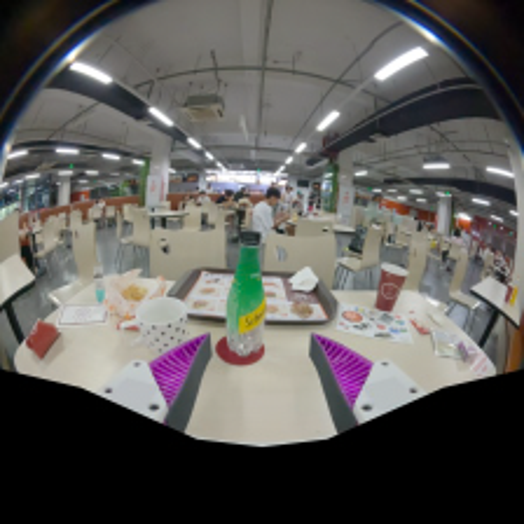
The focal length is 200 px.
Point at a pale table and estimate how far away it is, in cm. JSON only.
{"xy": [263, 394], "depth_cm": 25.4}
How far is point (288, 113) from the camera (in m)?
4.112
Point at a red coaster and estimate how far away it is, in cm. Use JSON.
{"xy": [239, 359], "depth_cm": 32.0}
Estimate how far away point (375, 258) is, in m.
2.033
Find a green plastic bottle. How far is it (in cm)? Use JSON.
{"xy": [246, 293], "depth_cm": 27.4}
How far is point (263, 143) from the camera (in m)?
6.449
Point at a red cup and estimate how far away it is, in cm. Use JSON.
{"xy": [389, 291], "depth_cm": 48.8}
